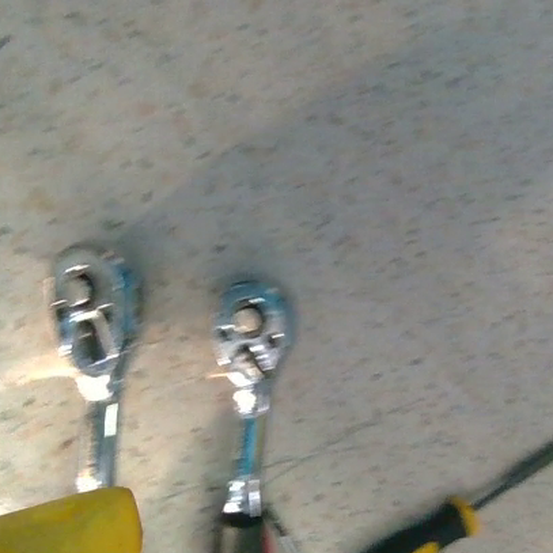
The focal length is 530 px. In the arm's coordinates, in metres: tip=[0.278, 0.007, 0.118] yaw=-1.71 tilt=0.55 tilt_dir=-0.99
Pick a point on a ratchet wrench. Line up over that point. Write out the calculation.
Ratchet wrench: pixel (249, 333)
Going straight down, the gripper lands at: (236, 396)
Offset right in the image ≈ 0.004 m
Offset up in the image ≈ 0.022 m
Image right, in the arm's axes = (cos(yaw), sin(yaw)) = (cos(-1.71), sin(-1.71)) = (-0.139, -0.990)
Image up, in the arm's axes = (-sin(yaw), cos(yaw)) = (0.990, -0.139)
Move = offset right · image right + offset up · image up = 0.004 · (-0.139, -0.990) + 0.022 · (0.990, -0.139) = (0.021, -0.007) m
New position = tip + move = (0.278, 0.007) + (0.021, -0.007) = (0.299, 0.000) m
Length of the move = √(0.021² + (-0.007)²) = 0.022 m
Lined up already (within 0.02 m)? 0.022 ≥ 0.02, so no
